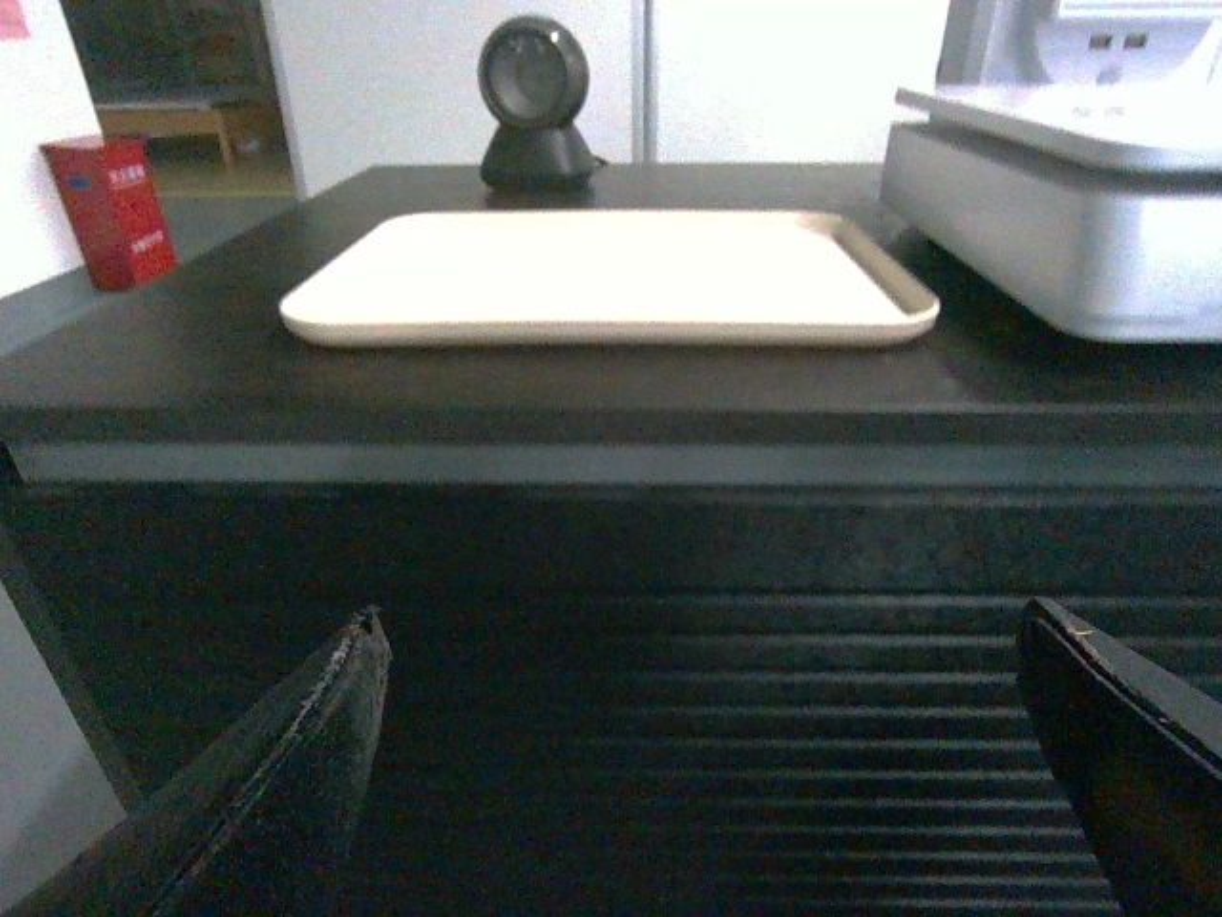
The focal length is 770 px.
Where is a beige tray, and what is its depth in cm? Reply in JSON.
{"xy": [833, 295], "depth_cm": 40.2}
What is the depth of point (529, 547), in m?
0.312
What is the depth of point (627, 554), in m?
0.314
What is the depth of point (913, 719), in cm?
35.4
